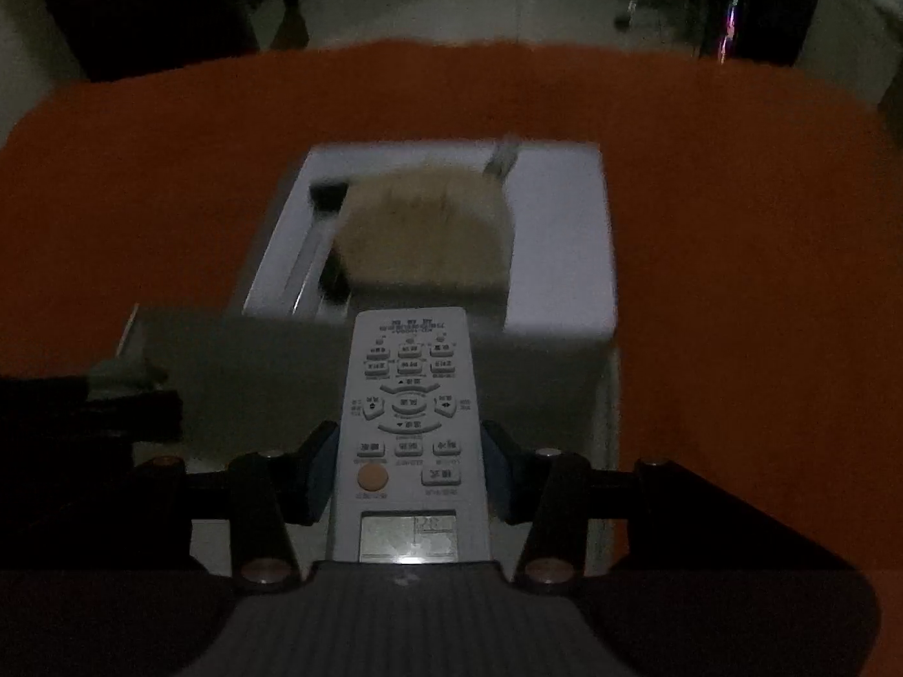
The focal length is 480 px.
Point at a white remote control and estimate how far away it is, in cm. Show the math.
Pixel: (416, 452)
Edge pixels: (340, 437), (480, 434)
Size in the image = sqrt((480 - 340)^2 + (437 - 434)^2) = 140 px
Real size: about 3.5 cm
Distance = focal length * real size / size in the image = 480 * 3.5 / 140 = 12.0 cm
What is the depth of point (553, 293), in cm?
41.9
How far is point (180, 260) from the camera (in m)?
0.52
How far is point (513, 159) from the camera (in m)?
0.51
